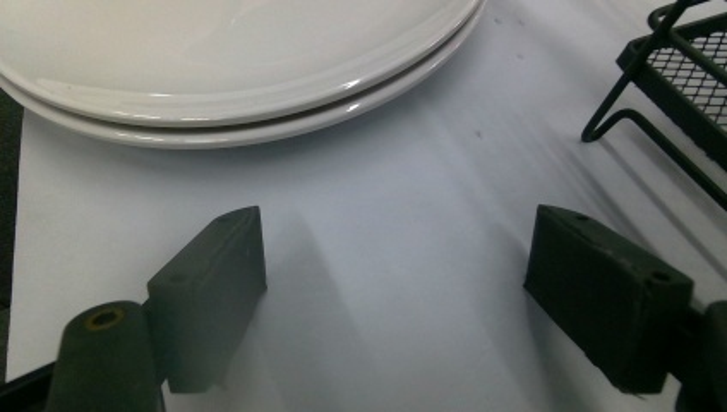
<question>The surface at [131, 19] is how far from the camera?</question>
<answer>Approx. 15 cm.</answer>
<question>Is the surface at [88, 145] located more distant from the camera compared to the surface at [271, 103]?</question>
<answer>Yes.</answer>
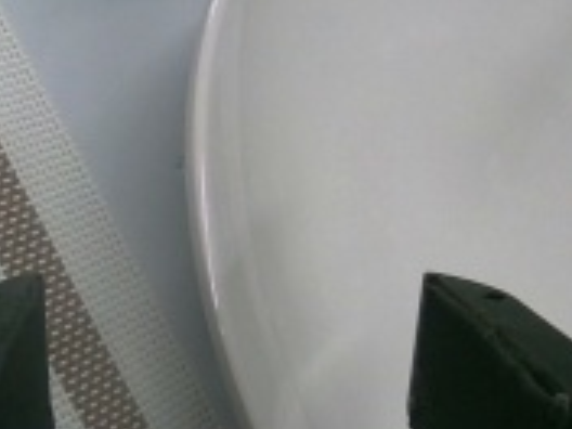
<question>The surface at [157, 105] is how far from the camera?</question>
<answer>Approx. 16 cm.</answer>
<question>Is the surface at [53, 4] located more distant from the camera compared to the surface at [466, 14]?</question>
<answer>No.</answer>
